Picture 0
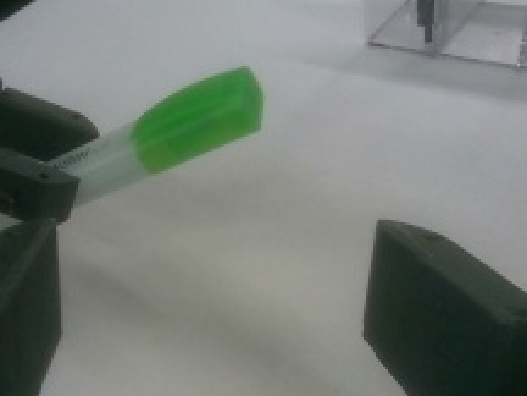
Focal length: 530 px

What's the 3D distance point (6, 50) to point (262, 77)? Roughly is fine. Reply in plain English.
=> roughly 247 millimetres
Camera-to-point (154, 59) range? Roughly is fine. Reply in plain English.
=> Depth: 365 millimetres.
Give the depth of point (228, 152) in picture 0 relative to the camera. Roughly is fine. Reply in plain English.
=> Estimated at 281 millimetres.
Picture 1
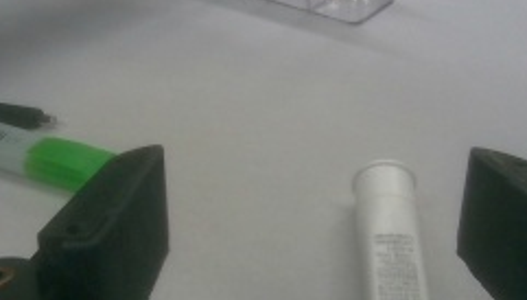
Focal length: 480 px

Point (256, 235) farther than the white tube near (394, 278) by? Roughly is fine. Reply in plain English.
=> Point (256, 235) is 46 millimetres farther back.
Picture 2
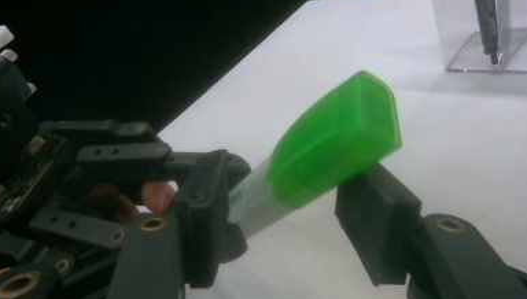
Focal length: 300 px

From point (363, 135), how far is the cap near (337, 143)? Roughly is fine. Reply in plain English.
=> ~6 millimetres
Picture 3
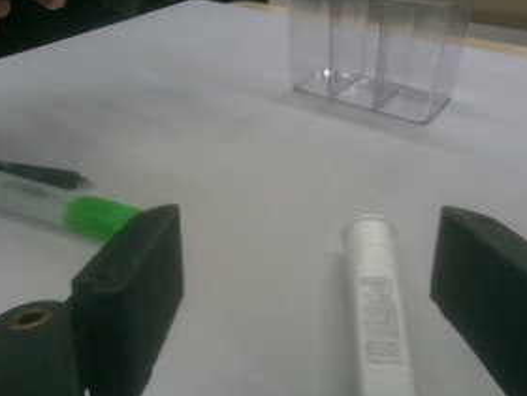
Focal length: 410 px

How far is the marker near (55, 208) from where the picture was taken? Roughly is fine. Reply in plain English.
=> Looks like 239 millimetres.
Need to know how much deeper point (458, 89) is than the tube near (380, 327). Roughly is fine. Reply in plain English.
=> Point (458, 89) sits 199 millimetres further back.
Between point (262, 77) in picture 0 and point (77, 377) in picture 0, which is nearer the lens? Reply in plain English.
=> Looks like point (77, 377) in picture 0.
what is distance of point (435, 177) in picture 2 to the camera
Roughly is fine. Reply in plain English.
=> It's about 199 millimetres away.
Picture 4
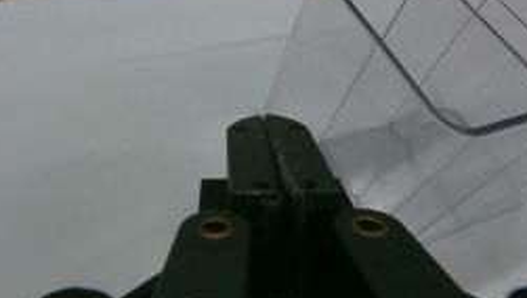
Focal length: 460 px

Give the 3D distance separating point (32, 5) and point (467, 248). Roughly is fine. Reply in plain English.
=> Estimated: 239 millimetres.
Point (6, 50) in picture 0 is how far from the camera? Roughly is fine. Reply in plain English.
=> It's about 428 millimetres away.
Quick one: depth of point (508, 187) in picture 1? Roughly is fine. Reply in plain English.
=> Its depth is about 85 millimetres.
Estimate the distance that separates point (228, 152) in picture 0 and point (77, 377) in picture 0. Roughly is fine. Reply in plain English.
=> Straight line: 137 millimetres.
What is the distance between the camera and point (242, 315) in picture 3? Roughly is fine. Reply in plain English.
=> Its depth is about 188 millimetres.
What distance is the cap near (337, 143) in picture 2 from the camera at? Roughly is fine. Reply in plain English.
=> 69 millimetres from the camera.
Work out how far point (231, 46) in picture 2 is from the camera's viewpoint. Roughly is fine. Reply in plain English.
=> Roughly 1105 millimetres from the viewpoint.
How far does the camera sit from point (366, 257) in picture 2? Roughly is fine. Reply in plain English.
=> Somewhere near 78 millimetres.
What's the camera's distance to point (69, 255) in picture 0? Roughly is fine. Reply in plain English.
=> Point (69, 255) in picture 0 sits about 246 millimetres away.
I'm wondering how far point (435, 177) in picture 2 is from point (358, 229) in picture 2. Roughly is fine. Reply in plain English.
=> I get 148 millimetres.
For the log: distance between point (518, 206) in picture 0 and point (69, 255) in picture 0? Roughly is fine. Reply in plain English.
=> 194 millimetres or so.
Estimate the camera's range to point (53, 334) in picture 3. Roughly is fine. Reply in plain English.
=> 60 millimetres from the camera.
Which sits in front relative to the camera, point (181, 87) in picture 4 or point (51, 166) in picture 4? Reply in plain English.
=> Closer: point (51, 166) in picture 4
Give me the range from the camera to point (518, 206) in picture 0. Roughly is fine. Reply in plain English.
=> Depth: 229 millimetres.
